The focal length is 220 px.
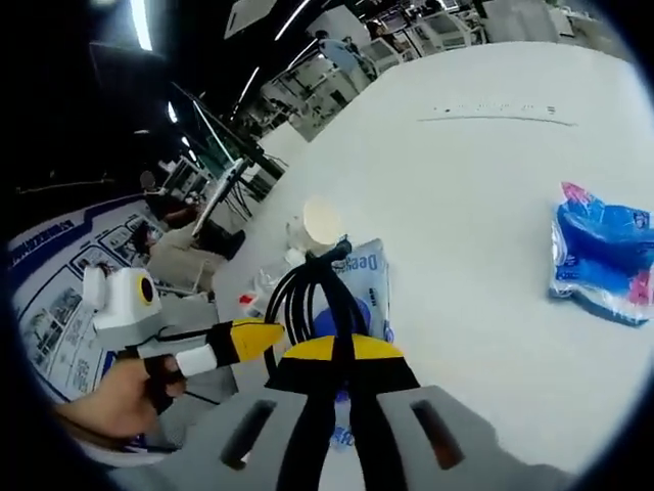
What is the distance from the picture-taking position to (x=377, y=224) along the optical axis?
0.889ft

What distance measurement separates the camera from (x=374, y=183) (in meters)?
0.325

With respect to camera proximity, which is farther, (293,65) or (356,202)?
(293,65)

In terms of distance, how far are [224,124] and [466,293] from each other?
0.820 meters

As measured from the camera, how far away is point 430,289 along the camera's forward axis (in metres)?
0.179

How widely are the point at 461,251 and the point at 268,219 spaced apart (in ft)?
1.568

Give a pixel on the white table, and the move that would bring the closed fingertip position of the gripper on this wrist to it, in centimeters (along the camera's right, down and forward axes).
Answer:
(492, 175), offset (16.3, -12.8, 6.3)

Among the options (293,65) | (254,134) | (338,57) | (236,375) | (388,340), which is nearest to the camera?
(388,340)

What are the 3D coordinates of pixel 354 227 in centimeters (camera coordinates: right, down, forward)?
(2.2, -1.7, 29.8)

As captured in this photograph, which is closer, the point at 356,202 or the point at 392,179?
the point at 392,179

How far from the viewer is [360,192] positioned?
337mm

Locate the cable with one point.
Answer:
[307,292]

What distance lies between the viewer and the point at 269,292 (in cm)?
26.7

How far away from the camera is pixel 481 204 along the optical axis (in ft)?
0.606

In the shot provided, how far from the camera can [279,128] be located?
190.5 centimetres

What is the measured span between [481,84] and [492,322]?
17.95 inches

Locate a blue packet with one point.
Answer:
(603, 256)

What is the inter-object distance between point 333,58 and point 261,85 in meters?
2.522

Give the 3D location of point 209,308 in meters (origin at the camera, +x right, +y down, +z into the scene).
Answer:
(-0.327, 0.175, 0.462)

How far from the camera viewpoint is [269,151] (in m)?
1.900
